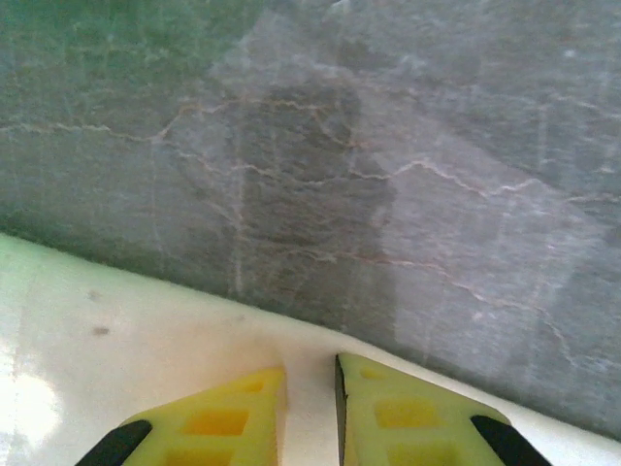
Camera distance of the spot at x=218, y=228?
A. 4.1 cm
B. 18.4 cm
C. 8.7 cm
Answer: C
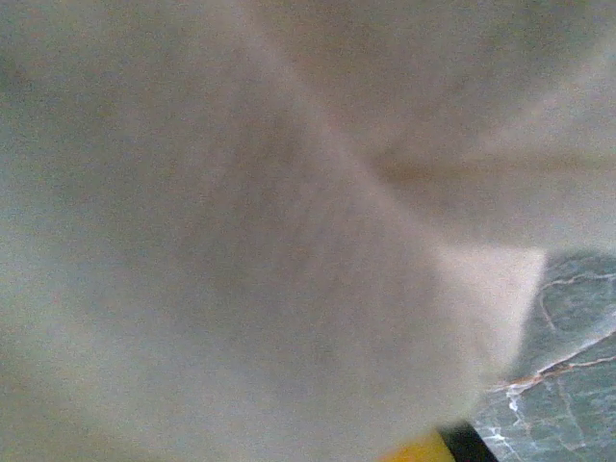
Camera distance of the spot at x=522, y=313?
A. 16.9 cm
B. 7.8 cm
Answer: B
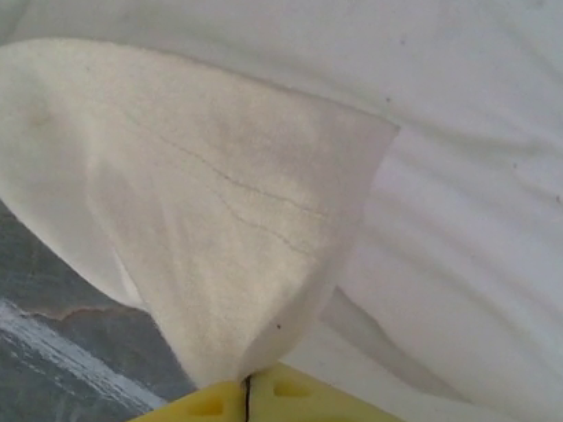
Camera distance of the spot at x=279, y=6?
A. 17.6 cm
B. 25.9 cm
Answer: A
